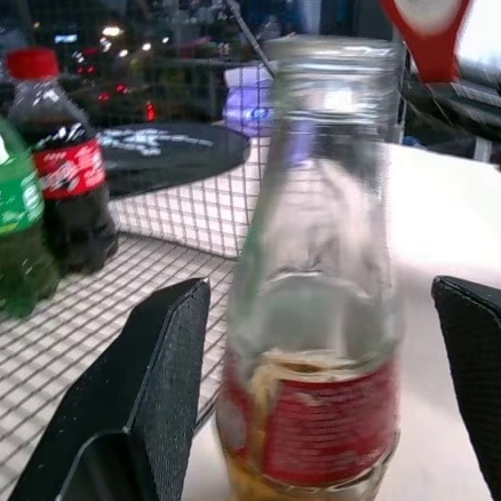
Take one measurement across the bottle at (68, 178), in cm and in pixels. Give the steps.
Actual size ≈ 15.8 cm
Endpoints: (27, 48), (97, 270)
Apparent size = √((97 − 27)² + (270 − 48)²) = 233 px
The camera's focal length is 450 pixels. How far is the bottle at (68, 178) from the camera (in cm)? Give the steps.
Distance from the camera = focal length × actual size / apparent size = 450 × 15.8 / 233 = 30.5 cm
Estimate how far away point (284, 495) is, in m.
0.112
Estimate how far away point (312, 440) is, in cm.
10.6
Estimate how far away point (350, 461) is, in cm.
10.9
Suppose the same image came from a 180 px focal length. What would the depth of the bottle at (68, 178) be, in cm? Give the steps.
Distance from the camera = focal length × actual size / apparent size = 180 × 15.8 / 233 = 12.2 cm
